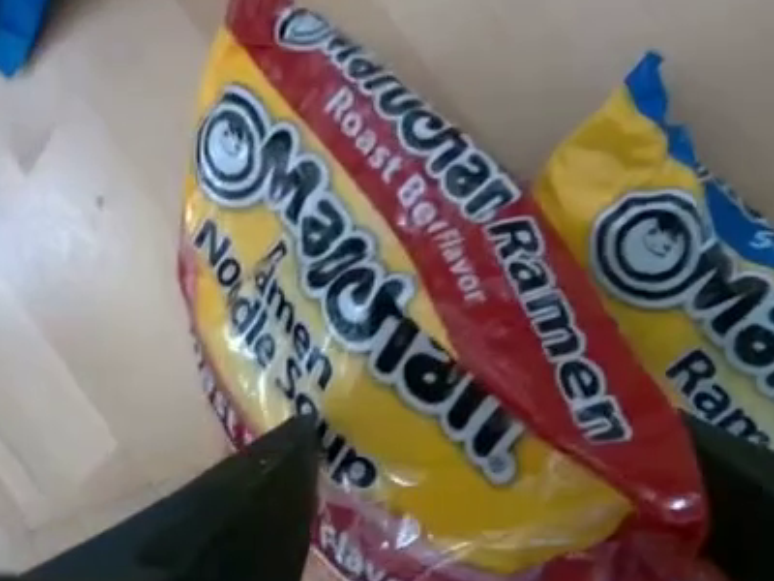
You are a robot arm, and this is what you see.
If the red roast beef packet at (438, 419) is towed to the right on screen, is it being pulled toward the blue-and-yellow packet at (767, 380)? Yes.
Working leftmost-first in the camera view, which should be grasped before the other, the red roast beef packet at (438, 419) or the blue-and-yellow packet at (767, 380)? The red roast beef packet.
